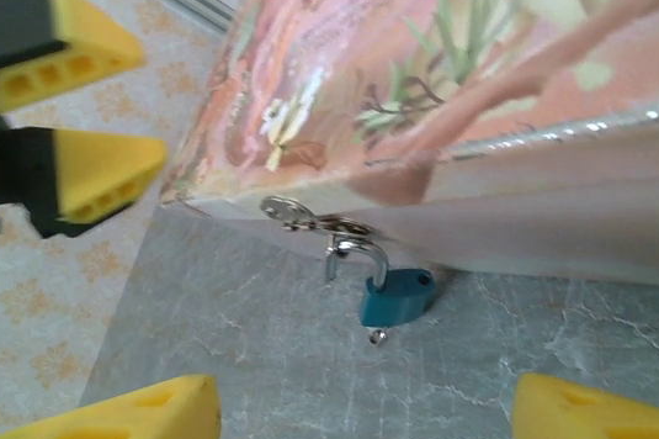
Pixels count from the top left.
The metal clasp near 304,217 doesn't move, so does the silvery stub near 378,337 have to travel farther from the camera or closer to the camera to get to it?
closer
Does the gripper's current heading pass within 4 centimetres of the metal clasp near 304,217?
yes
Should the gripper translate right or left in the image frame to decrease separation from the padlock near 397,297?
right
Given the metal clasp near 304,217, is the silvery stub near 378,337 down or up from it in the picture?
down
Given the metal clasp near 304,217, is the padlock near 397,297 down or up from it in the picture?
down
